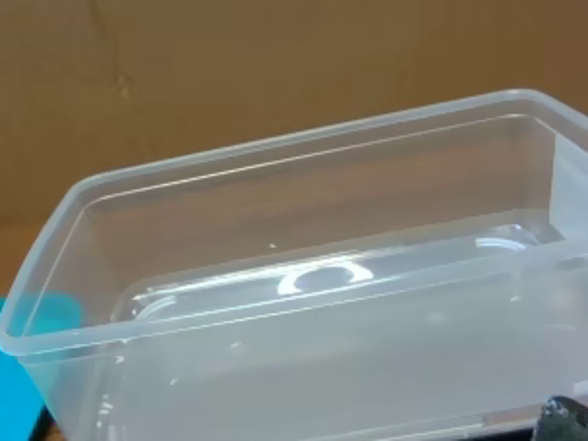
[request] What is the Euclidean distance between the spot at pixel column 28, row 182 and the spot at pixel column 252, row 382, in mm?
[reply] roughly 442 mm
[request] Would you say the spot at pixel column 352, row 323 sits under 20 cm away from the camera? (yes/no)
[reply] No.
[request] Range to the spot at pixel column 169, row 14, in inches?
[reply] The camera is 21.8 in from the spot at pixel column 169, row 14.
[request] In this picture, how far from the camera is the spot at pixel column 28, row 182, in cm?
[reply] 63.3 cm or so.
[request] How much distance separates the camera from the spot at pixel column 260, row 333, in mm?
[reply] That's 272 mm.
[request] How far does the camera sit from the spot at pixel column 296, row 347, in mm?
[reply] Depth: 281 mm.
